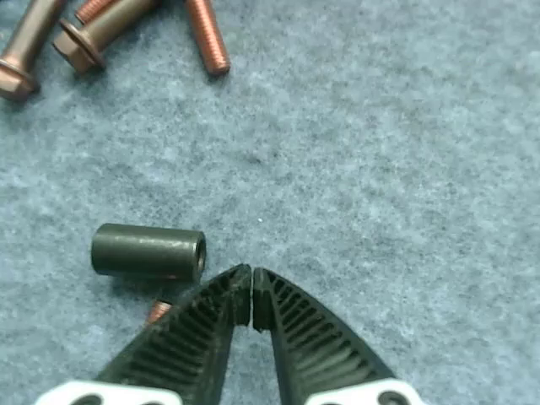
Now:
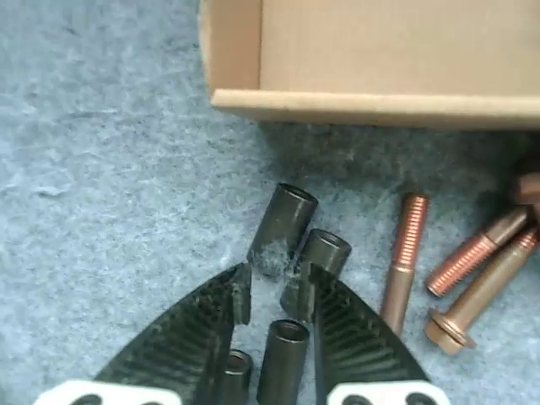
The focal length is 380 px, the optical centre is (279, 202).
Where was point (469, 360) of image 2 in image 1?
[110, 102]
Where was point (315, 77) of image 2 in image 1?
out of view
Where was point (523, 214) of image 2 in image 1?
out of view
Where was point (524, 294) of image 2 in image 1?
[169, 37]
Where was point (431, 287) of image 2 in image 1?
[78, 13]
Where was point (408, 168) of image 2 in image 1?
out of view
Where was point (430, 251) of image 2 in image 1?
out of view
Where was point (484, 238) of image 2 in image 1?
out of view
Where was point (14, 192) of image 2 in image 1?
out of view
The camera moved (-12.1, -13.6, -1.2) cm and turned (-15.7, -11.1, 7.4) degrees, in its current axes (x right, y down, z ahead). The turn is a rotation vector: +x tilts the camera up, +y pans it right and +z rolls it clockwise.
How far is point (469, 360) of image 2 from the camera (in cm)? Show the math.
Match in image 1: (110, 102)
Lens distortion: small
Corrected for the turn = (110, 102) rotated by (15.7, 11.1, -7.4) degrees = (161, 11)
Parallax in y = 11 - 360 = -349 px
Pixels from centre = 11 - 202 = -191 px
Depth = (focal length × move down - pixels from centre × move ahead) / parallax = (380 × (-13.6) - (-191) × (-1.2)) / (-349) = (-5168 - 229.2) / (-349) = -5397.2 / (-349) = 15.5 cm
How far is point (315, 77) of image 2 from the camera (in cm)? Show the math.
Match in image 1: out of view, so can't triangulate
Depth by eye ≈ 14.8 cm
